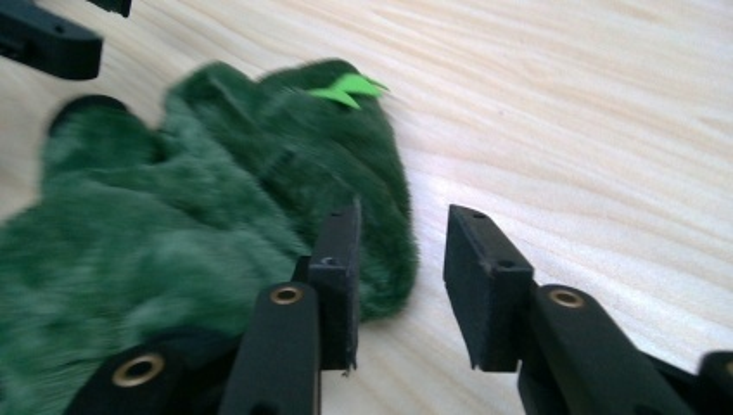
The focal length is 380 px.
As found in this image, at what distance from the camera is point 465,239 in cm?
8.7

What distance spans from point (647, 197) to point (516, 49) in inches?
3.97

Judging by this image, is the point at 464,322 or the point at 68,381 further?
the point at 68,381

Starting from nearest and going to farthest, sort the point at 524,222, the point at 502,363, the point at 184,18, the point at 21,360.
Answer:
the point at 502,363 → the point at 21,360 → the point at 524,222 → the point at 184,18

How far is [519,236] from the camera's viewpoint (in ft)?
0.520

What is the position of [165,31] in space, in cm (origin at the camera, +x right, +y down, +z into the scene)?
(-13.3, -11.6, 24.8)

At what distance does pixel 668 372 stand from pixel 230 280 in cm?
9.4

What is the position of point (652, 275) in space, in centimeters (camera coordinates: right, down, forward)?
(11.1, 2.7, 14.4)

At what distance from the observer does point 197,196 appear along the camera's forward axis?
14.7cm

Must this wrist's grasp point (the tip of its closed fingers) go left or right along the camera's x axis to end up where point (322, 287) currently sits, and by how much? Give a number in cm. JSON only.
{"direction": "left", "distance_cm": 1.7}

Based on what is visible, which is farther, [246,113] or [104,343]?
[246,113]

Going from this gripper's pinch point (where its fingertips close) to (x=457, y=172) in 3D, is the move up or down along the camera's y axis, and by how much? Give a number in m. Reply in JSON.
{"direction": "up", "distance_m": 0.023}

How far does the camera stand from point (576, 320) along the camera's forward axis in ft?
0.203

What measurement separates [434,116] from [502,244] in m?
0.122

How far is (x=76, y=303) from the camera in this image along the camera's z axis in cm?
12.3

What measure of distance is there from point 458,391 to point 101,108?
0.191m

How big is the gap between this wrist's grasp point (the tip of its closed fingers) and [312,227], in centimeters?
3.9

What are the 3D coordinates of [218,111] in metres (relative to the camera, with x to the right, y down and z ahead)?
(-0.069, -0.045, 0.177)

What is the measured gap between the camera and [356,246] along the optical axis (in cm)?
8.2

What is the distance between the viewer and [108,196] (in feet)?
0.454

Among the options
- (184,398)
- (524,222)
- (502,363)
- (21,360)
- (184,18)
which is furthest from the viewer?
(184,18)

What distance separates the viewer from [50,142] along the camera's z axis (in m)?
0.170

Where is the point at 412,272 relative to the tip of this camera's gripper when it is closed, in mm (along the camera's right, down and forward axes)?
(8, 17, 26)

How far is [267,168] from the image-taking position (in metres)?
0.155

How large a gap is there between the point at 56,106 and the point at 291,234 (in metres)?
0.204

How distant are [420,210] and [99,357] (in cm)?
13.1

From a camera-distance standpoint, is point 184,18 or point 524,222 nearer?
point 524,222
